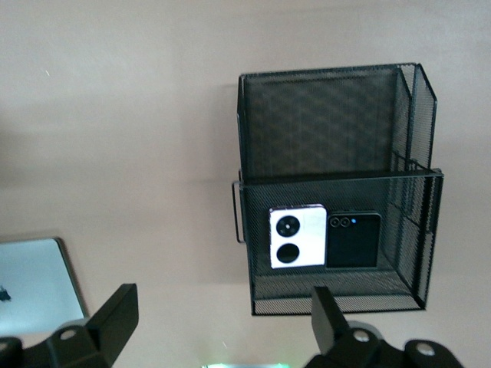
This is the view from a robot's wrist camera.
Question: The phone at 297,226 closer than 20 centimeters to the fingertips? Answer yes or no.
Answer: no

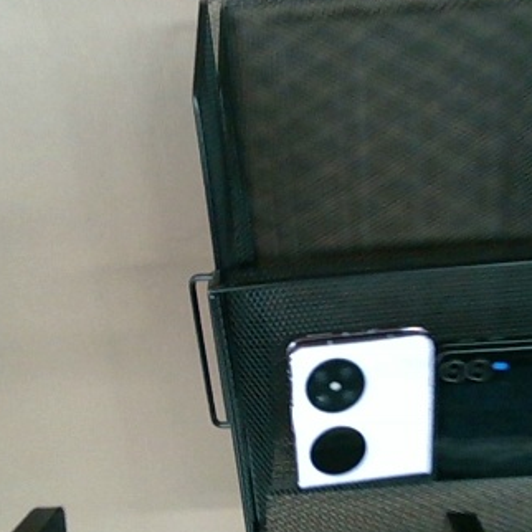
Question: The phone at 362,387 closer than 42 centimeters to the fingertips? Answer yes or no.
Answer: yes

